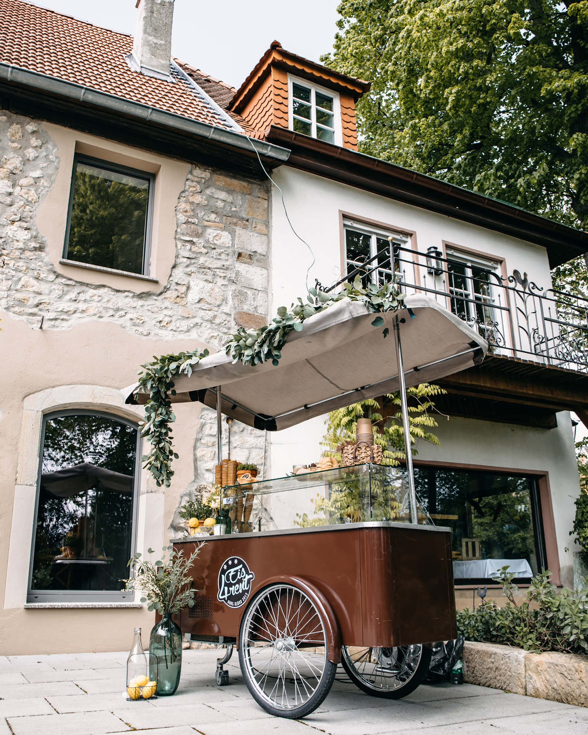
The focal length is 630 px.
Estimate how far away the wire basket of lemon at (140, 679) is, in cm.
387.1
